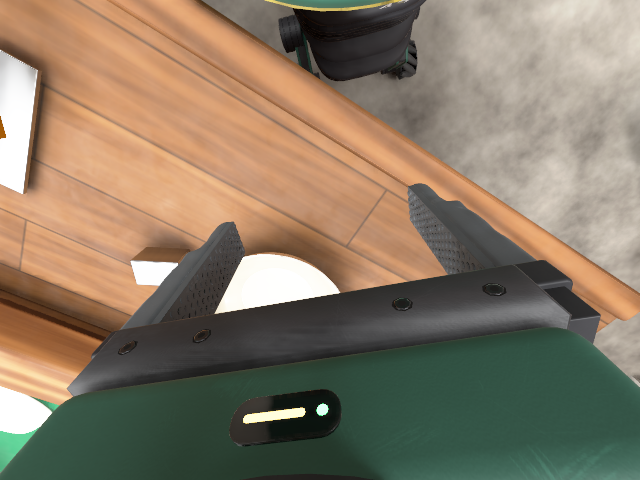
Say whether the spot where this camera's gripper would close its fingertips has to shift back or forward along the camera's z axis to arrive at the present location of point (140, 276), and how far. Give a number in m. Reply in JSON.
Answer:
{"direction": "forward", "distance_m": 0.299}

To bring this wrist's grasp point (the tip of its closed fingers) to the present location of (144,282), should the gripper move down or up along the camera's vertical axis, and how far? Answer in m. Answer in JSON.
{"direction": "down", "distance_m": 0.085}

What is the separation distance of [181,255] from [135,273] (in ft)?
0.258

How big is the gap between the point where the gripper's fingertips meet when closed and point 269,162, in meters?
0.293

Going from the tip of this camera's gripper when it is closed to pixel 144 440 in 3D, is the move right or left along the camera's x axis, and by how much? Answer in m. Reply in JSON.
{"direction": "left", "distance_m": 0.032}

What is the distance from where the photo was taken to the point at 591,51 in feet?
3.570

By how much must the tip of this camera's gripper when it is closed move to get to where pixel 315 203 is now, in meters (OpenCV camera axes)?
(-0.009, -0.048, 0.288)

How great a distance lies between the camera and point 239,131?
426 millimetres

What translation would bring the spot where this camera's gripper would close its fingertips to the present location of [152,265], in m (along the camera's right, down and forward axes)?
(-0.278, 0.054, 0.289)

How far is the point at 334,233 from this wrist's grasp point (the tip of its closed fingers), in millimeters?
313

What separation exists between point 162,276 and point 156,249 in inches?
2.18

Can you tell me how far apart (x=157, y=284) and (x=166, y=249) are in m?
0.062

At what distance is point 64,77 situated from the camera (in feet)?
1.307

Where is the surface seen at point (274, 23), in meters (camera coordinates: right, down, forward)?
(-0.169, -0.805, 1.067)

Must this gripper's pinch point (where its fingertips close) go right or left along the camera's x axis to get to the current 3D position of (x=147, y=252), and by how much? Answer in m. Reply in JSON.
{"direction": "left", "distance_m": 0.299}

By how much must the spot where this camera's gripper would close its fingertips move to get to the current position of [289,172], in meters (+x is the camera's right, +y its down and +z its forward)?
(-0.049, -0.094, 0.266)

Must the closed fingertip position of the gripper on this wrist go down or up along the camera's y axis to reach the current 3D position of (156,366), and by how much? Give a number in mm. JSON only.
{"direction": "down", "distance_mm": 42}

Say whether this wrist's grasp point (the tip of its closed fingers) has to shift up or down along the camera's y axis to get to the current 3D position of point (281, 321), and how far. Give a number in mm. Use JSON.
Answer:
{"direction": "down", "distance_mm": 33}

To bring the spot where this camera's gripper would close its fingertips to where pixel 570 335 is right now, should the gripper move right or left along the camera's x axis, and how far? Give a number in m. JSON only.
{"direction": "right", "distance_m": 0.043}

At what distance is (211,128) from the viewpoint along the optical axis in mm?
425
